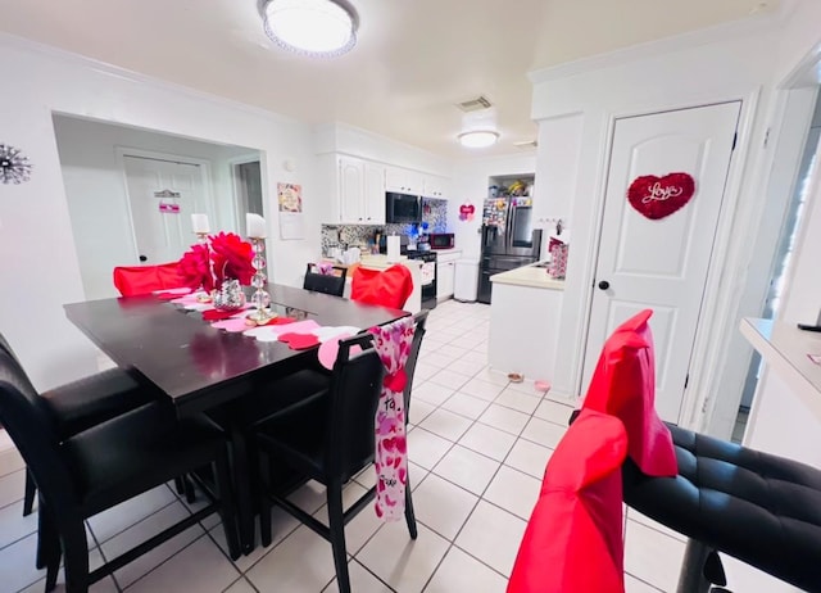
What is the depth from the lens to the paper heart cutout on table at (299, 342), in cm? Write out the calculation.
Opposite edges: (278, 340), (319, 342)
Physical span across the view ≈ 17.4 cm
Apparent span = √((319 − 278)² + (342 − 340)²) = 41 px
Focal length ≈ 330 px
Distance from the camera = focal length × physical span / apparent span = 330 × 17.4 / 41 = 140.0 cm
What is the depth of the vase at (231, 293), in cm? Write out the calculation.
Opposite edges: (212, 297), (245, 297)
Physical span across the view ≈ 18.1 cm
Apparent span = 245 − 212 = 33 px
Distance from the camera = focal length × physical span / apparent span = 330 × 18.1 / 33 = 181.0 cm
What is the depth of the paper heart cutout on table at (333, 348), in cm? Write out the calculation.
Opposite edges: (317, 359), (354, 335)
Physical span across the view ≈ 16.4 cm
Apparent span = √((354 − 317)² + (359 − 335)²) = 44 px
Distance from the camera = focal length × physical span / apparent span = 330 × 16.4 / 44 = 123.0 cm
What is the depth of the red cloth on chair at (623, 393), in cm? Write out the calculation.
Opposite edges: (642, 310), (669, 476)
Physical span across the view ≈ 28.3 cm
Apparent span = √((669 − 642)² + (476 − 310)²) = 168 px
Distance from the camera = focal length × physical span / apparent span = 330 × 28.3 / 168 = 55.6 cm
